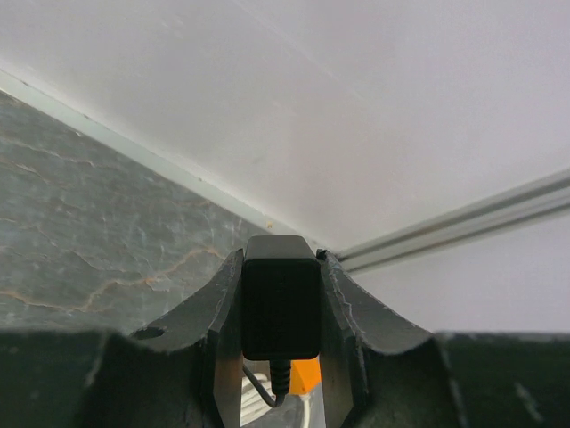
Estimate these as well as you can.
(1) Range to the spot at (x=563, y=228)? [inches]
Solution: 13.6 inches from the camera.
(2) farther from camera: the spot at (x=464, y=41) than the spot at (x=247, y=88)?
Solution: no
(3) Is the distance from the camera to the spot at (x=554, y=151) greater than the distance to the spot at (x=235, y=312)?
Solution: yes
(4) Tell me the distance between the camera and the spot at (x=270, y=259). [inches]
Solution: Depth: 4.9 inches.
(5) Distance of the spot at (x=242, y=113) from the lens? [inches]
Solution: Maybe 15.3 inches.
